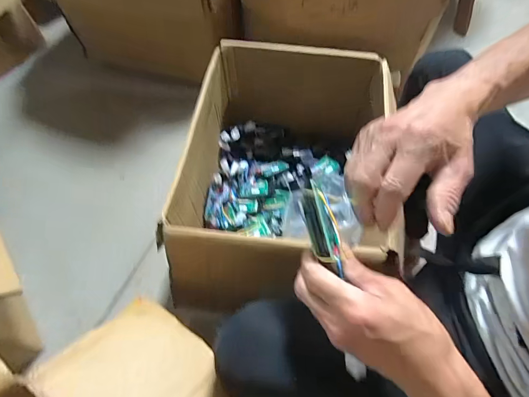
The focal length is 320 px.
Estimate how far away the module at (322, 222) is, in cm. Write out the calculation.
Edges: (311, 179), (335, 273)
Real size ≈ 8.8 cm
Size in pixels = √((335 - 311)² + (273 - 179)²) = 97 px
Distance = focal length · real size / size in pixels = 320 · 8.8 / 97 = 29.0 cm
